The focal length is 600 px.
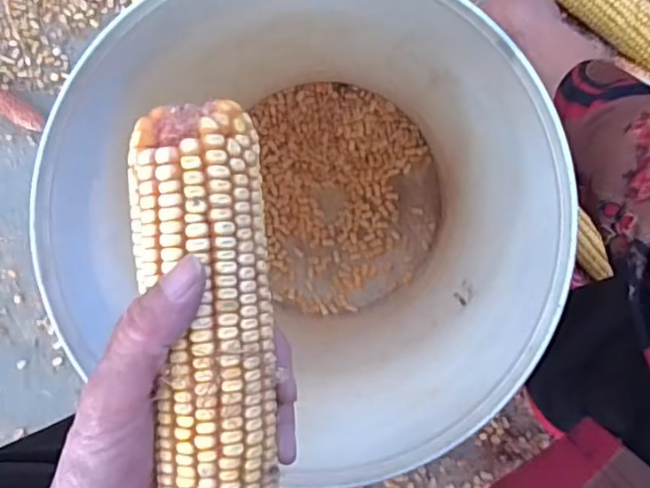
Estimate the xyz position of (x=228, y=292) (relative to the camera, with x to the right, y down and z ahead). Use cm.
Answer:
(-3.6, 1.7, 21.9)

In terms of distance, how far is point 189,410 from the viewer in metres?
0.218

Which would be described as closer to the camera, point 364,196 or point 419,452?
point 419,452

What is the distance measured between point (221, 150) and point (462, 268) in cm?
33.8

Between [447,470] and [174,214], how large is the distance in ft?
1.925

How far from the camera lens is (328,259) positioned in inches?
26.63

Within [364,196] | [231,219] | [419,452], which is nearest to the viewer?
[231,219]

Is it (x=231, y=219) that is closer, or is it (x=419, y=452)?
(x=231, y=219)

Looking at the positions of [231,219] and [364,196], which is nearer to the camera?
[231,219]

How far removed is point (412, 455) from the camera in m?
0.336

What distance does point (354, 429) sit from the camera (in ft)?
1.288

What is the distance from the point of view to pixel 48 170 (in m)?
0.330

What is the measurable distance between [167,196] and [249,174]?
0.032 metres

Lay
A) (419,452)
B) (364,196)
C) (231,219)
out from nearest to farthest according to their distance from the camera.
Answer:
1. (231,219)
2. (419,452)
3. (364,196)

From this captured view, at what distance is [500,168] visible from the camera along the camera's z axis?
42.1 centimetres

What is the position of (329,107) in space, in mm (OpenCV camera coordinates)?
(4, -151, 647)

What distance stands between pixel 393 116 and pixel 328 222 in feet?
0.447

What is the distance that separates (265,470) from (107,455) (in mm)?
59

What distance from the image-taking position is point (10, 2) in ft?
2.169

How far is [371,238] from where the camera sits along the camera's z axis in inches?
26.44

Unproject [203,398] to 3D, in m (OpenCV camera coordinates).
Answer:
(-0.044, 0.055, 0.217)

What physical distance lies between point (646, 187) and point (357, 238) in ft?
1.238

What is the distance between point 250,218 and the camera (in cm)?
22.7
